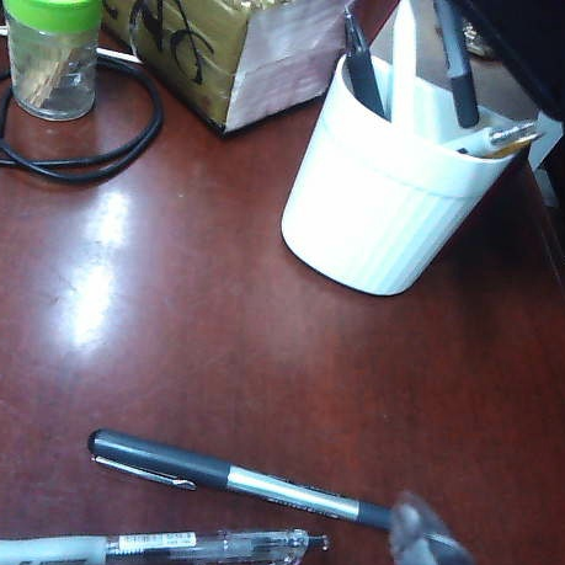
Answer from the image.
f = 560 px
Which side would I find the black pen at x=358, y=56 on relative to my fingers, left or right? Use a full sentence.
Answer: The lateral correction needed for the black pen at x=358, y=56 is to the right.
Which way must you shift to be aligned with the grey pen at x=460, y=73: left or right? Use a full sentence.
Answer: To bring the tool in line with the grey pen at x=460, y=73, nudge it right.
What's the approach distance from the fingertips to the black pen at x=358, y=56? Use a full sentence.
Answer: Along where the gripper points, the separation between its tips and the black pen at x=358, y=56 is 203 mm.
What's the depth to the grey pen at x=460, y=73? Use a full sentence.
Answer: The grey pen at x=460, y=73 is at a depth of 236 mm.
